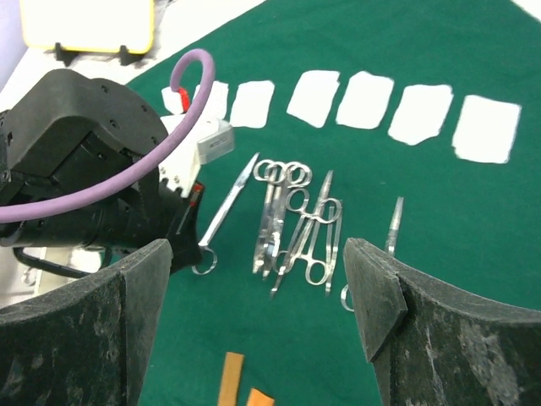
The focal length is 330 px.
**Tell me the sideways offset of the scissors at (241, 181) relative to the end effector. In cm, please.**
2.7 cm left or so.

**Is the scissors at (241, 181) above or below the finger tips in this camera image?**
The scissors at (241, 181) appears above the finger tips in the camera image.

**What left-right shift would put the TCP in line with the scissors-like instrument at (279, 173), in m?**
My estimate is 0.019 m right.

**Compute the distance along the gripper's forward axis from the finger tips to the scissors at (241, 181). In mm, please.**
The scissors at (241, 181) is 200 mm ahead.

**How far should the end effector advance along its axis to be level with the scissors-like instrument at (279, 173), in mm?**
198 mm forward.

